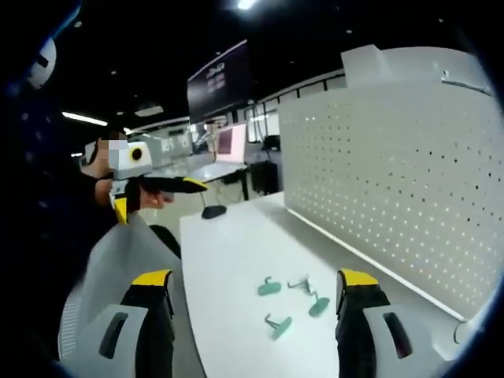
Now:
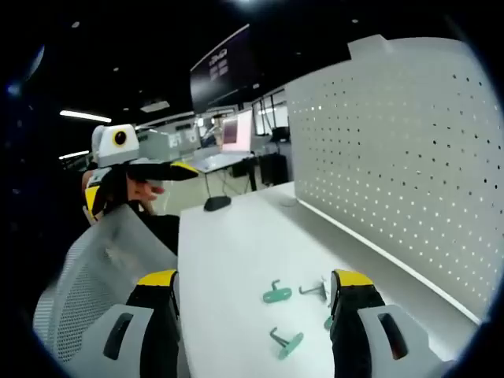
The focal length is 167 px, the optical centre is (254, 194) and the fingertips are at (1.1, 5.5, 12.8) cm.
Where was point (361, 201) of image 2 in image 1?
[345, 210]
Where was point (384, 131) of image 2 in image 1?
[374, 141]
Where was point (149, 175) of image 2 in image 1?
[161, 187]
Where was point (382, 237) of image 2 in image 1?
[361, 241]
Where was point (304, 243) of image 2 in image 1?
[291, 247]
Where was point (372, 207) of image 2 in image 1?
[356, 215]
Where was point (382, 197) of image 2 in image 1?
[366, 205]
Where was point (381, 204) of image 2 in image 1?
[365, 211]
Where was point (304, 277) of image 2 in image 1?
[292, 274]
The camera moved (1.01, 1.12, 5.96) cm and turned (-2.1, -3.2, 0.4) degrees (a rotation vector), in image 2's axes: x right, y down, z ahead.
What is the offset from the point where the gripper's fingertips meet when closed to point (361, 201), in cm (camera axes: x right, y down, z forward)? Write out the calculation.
Match in image 1: (345, 210)
Lens distortion: too large to triangulate
Depth: about 29.0 cm
Right of the camera: about 21.7 cm
Down from the camera: about 1.5 cm
Offset = (right, down, depth) - fingertips = (21.7, 1.5, 29.0) - (1.1, 5.5, 12.8) = (20.6, -4.0, 16.2) cm
Between the fingers? no
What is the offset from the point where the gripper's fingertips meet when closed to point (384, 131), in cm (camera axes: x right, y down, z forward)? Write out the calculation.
Match in image 1: (374, 141)
Lens distortion: too large to triangulate
Depth: about 19.8 cm
Right of the camera: about 21.5 cm
Down from the camera: about -10.5 cm
Offset = (right, down, depth) - fingertips = (21.5, -10.5, 19.8) - (1.1, 5.5, 12.8) = (20.4, -16.0, 7.0) cm
Between the fingers? no
